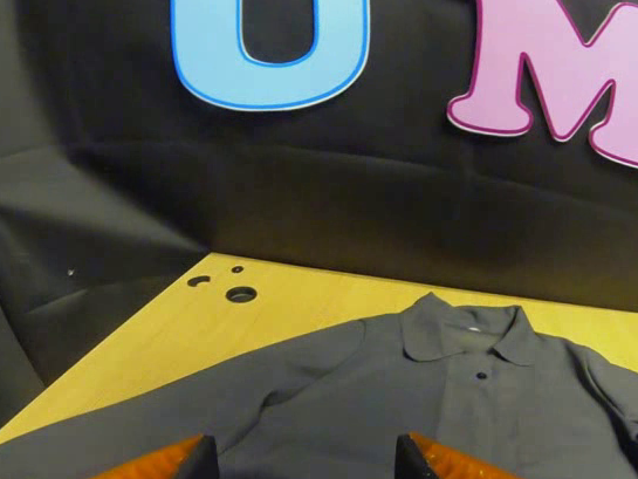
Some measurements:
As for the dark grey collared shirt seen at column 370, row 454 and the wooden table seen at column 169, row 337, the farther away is the wooden table.
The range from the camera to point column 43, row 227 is 0.617m.
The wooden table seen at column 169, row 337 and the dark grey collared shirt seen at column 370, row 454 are 0.339m apart.
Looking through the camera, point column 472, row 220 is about 0.551m away.
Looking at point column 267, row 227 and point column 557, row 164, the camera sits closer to point column 557, row 164.
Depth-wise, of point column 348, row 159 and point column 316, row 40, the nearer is point column 316, row 40.
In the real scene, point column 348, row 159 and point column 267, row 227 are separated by 0.216m, point to point.
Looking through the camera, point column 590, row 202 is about 0.466m away.
